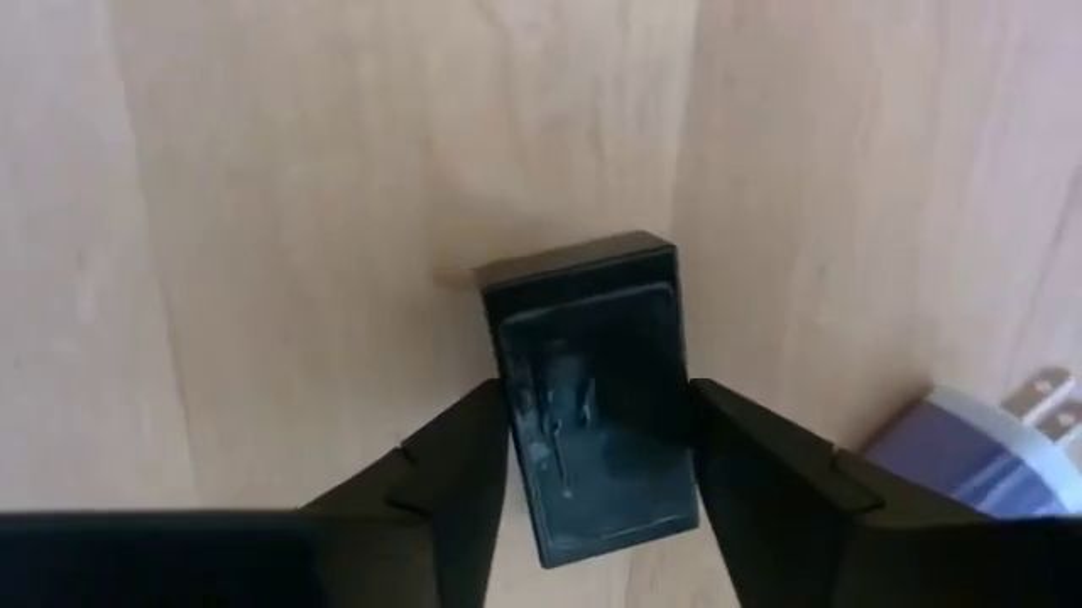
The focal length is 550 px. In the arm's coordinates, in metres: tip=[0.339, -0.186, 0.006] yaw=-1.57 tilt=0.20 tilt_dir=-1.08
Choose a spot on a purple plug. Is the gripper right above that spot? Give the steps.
Purple plug: at (981, 443)
Where the gripper would land: (595, 400)
Offset right in the image ≈ 0.078 m
Offset up in the image ≈ -0.009 m
Image right, in the arm's axes = (cos(yaw), sin(yaw)) = (cos(-1.57), sin(-1.57)) = (0.001, -1.000)
Image up, in the arm's axes = (-sin(yaw), cos(yaw)) = (1.000, 0.001)
Move = offset right × image right + offset up × image up = 0.078 × (0.001, -1.000) + (-0.009) × (1.000, 0.001) = (-0.009, -0.078) m
Target = tip + move = (0.339, -0.186) + (-0.009, -0.078) = (0.330, -0.264) m
Length of the move = √((-0.009)² + (-0.078)²) = 0.079 m
Lined up (within 0.02 m)? 0.079 ≥ 0.02, so no
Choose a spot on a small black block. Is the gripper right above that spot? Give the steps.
Small black block: at (592, 392)
Where the gripper would land: (595, 400)
Offset right in the image ≈ -0.004 m
Offset up in the image ≈ 0.006 m
Image right, in the arm's axes = (cos(yaw), sin(yaw)) = (cos(-1.57), sin(-1.57)) = (0.001, -1.000)
Image up, in the arm's axes = (-sin(yaw), cos(yaw)) = (1.000, 0.001)
Move = offset right × image right + offset up × image up = -0.004 × (0.001, -1.000) + 0.006 × (1.000, 0.001) = (0.006, 0.004) m
Target = tip + move = (0.339, -0.186) + (0.006, 0.004) = (0.345, -0.182) m
Length of the move = √(0.006² + 0.004²) = 0.007 m
Lined up (within 0.02 m)? 0.007 < 0.02, so yes
